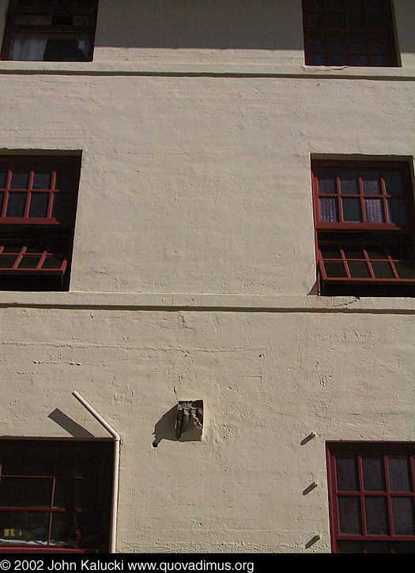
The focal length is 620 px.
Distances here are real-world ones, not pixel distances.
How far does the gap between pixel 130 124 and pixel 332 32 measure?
296cm

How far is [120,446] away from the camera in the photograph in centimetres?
585

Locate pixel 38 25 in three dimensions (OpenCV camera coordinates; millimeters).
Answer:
(-2190, -3377, 8039)

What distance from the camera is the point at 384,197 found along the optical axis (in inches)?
280

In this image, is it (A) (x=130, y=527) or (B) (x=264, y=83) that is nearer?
(A) (x=130, y=527)

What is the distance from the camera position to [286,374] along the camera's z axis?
6.14 meters

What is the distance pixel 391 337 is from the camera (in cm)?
629

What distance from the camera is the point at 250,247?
6648 mm

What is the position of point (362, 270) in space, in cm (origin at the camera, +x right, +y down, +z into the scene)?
(168, -17, 674)

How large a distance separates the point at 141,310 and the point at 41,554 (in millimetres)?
2439

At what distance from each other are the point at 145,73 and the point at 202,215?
2009 millimetres

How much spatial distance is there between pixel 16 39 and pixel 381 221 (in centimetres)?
515

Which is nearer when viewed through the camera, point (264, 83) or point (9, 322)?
point (9, 322)

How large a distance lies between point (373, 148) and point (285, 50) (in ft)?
5.60

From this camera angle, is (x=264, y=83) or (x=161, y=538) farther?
(x=264, y=83)

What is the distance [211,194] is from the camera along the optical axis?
686cm

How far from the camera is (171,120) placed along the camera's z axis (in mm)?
7199

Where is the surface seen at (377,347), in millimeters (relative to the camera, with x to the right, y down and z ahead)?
(1711, 613, 6254)

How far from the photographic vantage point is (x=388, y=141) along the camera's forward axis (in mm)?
7152

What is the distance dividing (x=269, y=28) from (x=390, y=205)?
8.99 feet

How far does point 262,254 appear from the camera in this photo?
6625 millimetres
